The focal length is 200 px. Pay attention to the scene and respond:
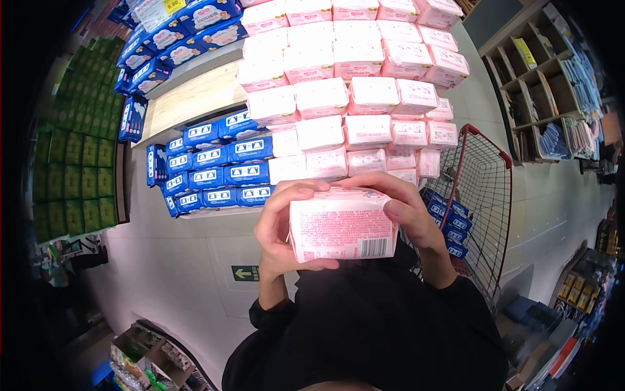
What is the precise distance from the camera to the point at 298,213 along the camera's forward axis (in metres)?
0.181

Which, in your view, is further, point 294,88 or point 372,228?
point 294,88

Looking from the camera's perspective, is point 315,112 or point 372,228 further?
point 315,112

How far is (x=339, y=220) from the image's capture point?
184 millimetres

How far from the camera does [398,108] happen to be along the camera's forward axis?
40.5 cm

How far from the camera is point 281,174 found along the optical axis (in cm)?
51.5

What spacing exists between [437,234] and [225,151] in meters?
0.564

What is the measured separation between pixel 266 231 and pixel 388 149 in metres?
0.457

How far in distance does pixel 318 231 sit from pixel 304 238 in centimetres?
1.5

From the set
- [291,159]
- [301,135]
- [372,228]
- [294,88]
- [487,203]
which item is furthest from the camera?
[487,203]

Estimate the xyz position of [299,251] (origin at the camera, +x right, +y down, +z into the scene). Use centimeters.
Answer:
(-2.7, 4.8, 18.9)

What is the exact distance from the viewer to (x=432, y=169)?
1.746 ft

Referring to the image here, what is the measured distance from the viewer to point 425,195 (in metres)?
0.877

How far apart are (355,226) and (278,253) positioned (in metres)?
0.094

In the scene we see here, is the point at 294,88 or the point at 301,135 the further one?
the point at 301,135

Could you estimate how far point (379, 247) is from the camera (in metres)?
0.188

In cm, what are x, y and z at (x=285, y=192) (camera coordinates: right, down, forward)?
(-3.9, -0.9, 17.8)

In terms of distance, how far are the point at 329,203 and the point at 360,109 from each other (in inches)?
11.85

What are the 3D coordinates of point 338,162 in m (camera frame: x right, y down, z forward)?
(0.025, -0.097, 0.489)

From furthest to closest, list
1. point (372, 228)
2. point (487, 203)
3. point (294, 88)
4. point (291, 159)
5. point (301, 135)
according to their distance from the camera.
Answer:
point (487, 203)
point (291, 159)
point (301, 135)
point (294, 88)
point (372, 228)

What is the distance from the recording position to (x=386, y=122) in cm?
41.7

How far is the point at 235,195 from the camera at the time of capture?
0.577 metres

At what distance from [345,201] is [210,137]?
486mm
